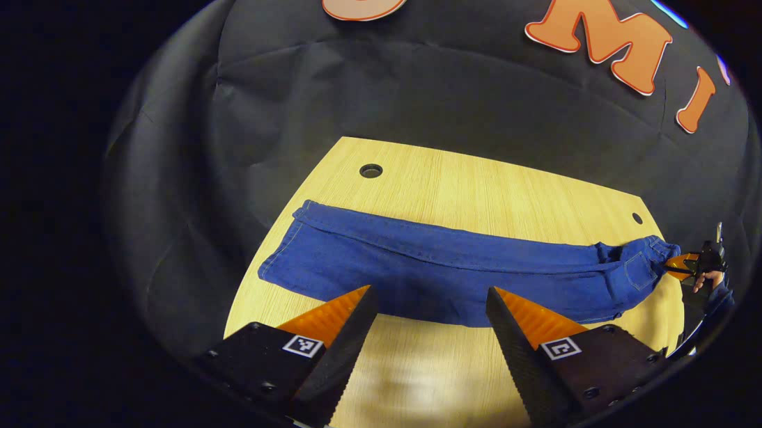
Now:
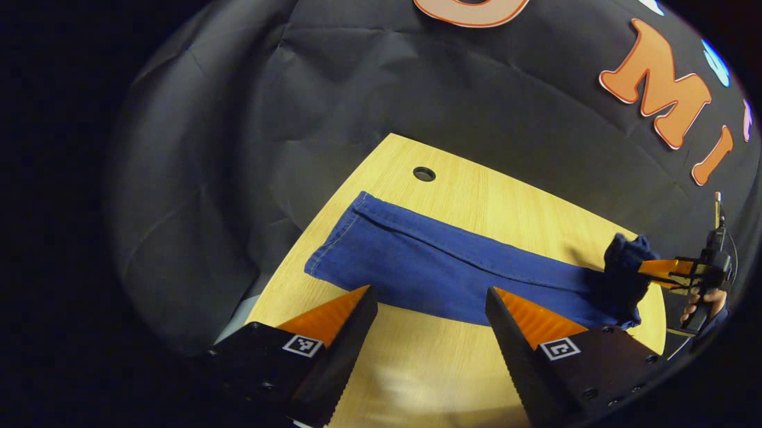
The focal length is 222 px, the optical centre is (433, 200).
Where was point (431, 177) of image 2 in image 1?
[378, 172]
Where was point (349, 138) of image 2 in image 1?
[305, 150]
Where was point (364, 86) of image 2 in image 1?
[303, 99]
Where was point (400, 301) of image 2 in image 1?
hidden
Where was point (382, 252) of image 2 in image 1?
[323, 254]
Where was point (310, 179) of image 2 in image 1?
[282, 194]
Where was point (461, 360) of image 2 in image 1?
[404, 357]
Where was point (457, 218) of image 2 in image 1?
[403, 210]
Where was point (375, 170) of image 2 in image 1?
[323, 176]
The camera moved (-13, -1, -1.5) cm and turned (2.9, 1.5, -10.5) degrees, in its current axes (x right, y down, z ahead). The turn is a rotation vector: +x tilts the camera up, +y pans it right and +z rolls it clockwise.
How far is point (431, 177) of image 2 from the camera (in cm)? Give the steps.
Same point in image 1: (378, 172)
Lens distortion: small
Without the rotation = (378, 172) rotated by (-2.9, -1.5, 10.5) degrees = (377, 173)
Shift in x = 377 - 431 = -54 px
Pixels from centre = 377 - 433 = -56 px
Depth = (focal length * move right - pixels from centre * move ahead) / shift = (222 * (-13) - (-56) * (-1.5)) / (-54) = (-2886 - 84) / (-54) = -2970 / (-54) = 55.0 cm
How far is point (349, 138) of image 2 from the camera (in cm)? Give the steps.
Same point in image 1: (305, 150)
Lens distortion: too large to triangulate
Estimated depth ~ 62.7 cm
